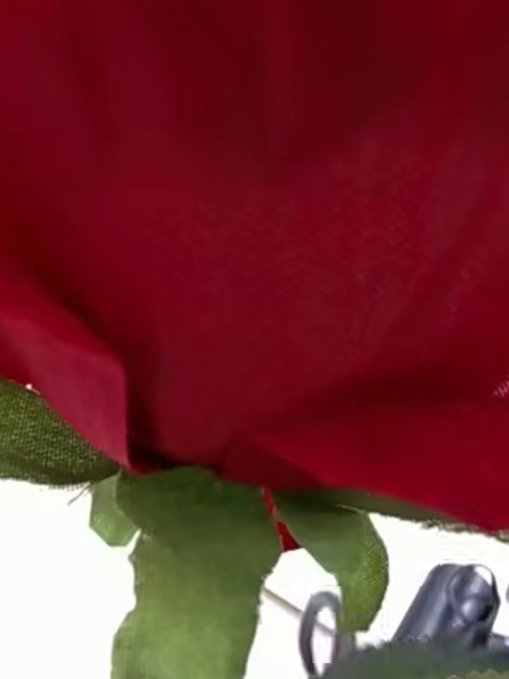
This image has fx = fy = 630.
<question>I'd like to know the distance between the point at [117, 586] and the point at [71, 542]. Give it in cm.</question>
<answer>roughly 6.7 cm</answer>
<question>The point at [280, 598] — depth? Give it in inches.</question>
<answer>22.5 in, roughly.</answer>
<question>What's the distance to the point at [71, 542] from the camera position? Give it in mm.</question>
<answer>It's about 562 mm away.</answer>
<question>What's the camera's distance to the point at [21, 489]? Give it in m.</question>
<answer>The camera is 0.604 m from the point at [21, 489].</answer>
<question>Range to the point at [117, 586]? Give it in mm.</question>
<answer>Depth: 529 mm.</answer>
